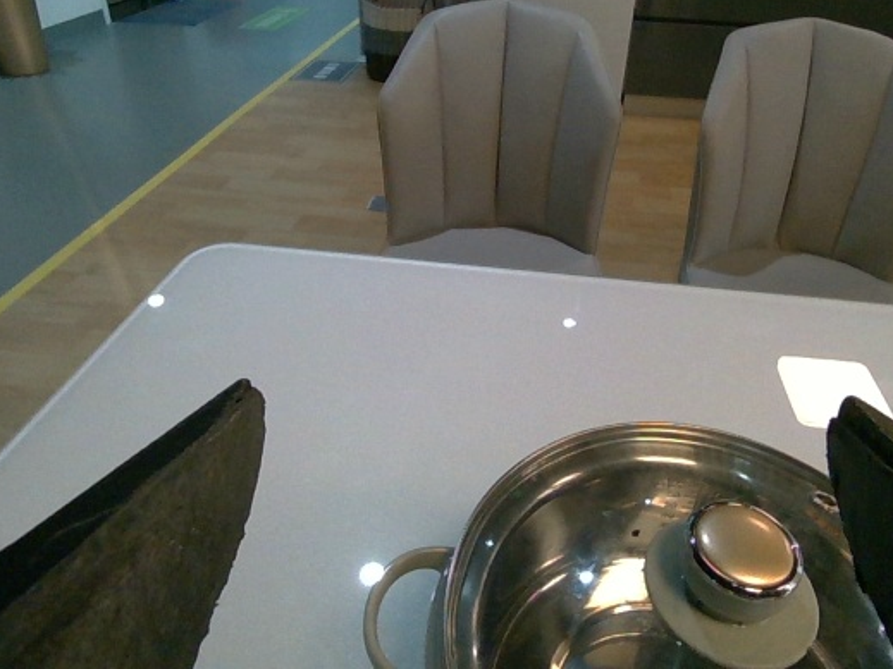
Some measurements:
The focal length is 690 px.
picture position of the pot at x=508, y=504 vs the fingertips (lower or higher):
Lower.
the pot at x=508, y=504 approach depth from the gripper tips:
172 mm.
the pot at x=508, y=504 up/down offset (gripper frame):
Down 220 mm.
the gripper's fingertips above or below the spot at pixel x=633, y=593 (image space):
Above.
